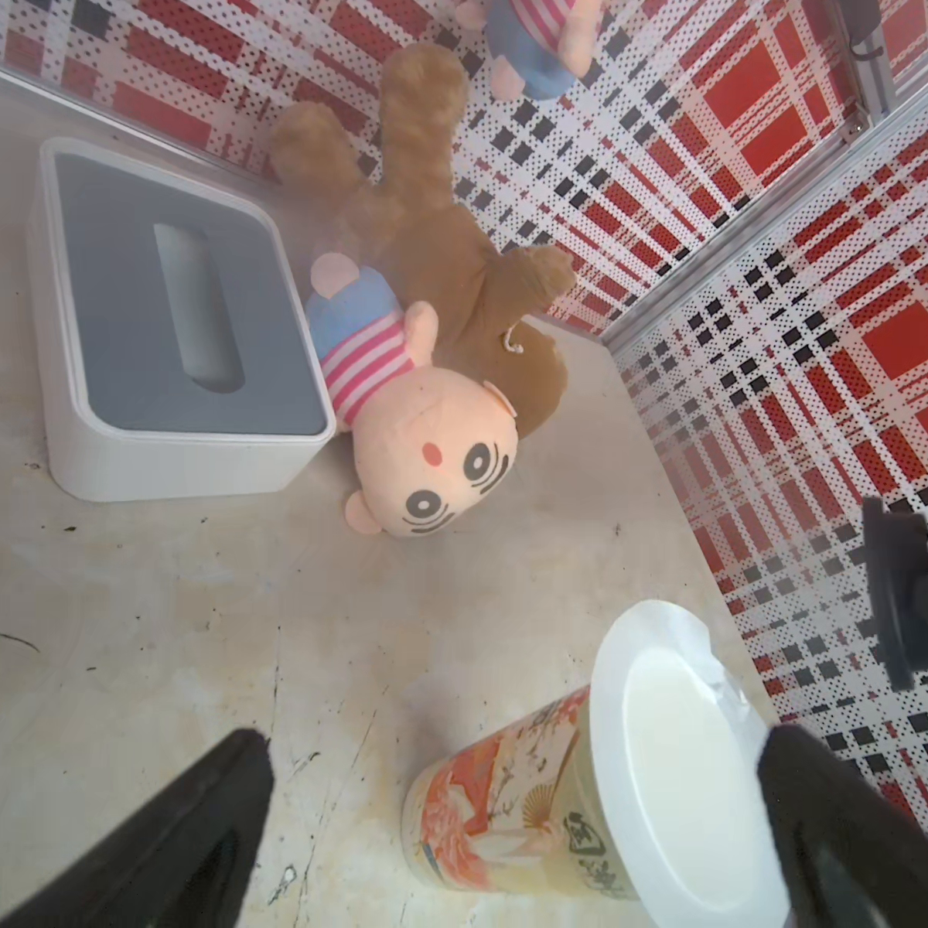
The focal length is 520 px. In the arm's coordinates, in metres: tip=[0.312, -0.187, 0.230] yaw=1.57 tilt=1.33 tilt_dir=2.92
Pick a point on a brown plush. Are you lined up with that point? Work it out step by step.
Brown plush: at (400, 223)
Spot straight below the gripper: (159, 894)
Gap right in the image ≈ -0.025 m (measured in the arm's xy plane; from this camera angle, the point appears right of the landing spot)
Gap up in the image ≈ 0.341 m
Image right, in the arm's axes = (cos(yaw), sin(yaw)) = (cos(1.57), sin(1.57)) = (0.001, 1.000)
Image up, in the arm's axes = (-sin(yaw), cos(yaw)) = (-1.000, 0.001)
Move = gap right × image right + gap up × image up = -0.025 × (0.001, 1.000) + 0.341 × (-1.000, 0.001) = (-0.341, -0.025) m
Goal = tip + move = (0.312, -0.187) + (-0.341, -0.025) = (-0.029, -0.212) m
Distance to move = √((-0.341)² + (-0.025)²) = 0.342 m
Lined up (within 0.02 m)? 0.342 ≥ 0.02, so no
